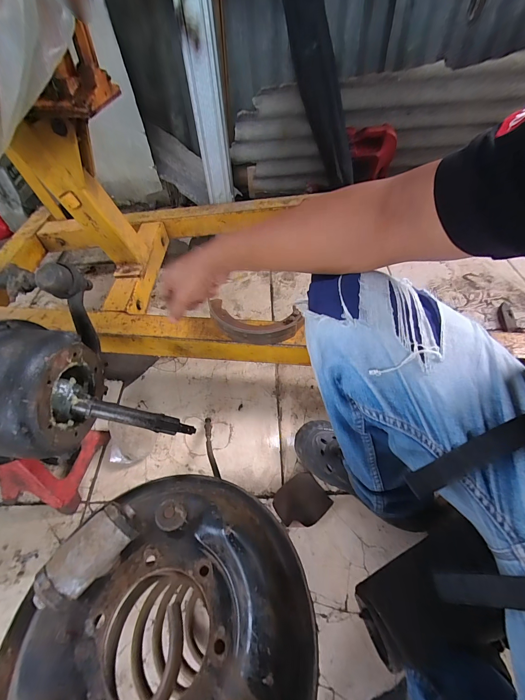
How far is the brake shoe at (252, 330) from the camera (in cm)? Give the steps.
Opposite edges: (209, 314), (303, 325)
Physical size across the line of sight ≈ 20.8 cm
Apparent size = sqrt((303 - 209)^2 + (325 - 314)^2) = 95 px
Focal length ≈ 300 px
Distance = focal length * physical size / apparent size = 300 * 20.8 / 95 = 65.7 cm
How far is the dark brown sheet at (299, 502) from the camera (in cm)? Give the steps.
Opposite edges: (281, 521), (321, 486)
Physical size across the line of sight ≈ 10.6 cm
Apparent size = sqrt((321 - 281)^2 + (521 - 486)^2) = 53 px
Distance = focal length * physical size / apparent size = 300 * 10.6 / 53 = 60.0 cm
